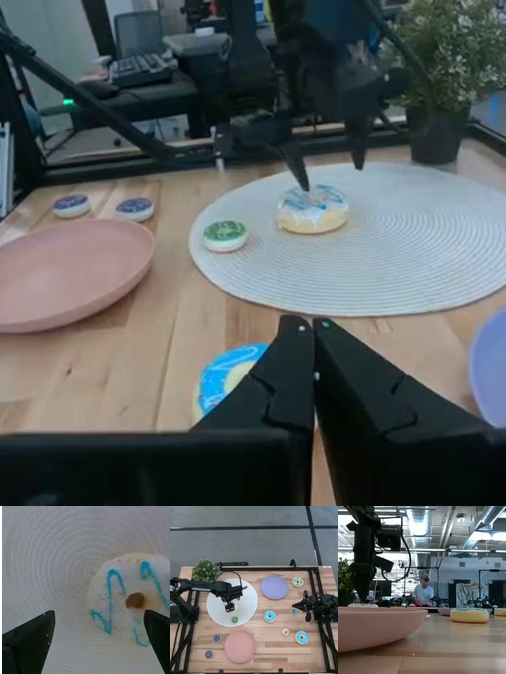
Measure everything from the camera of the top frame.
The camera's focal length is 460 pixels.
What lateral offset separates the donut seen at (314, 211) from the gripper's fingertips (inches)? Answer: 1.7 inches to the right
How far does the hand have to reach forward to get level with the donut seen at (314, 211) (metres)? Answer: 0.391 metres
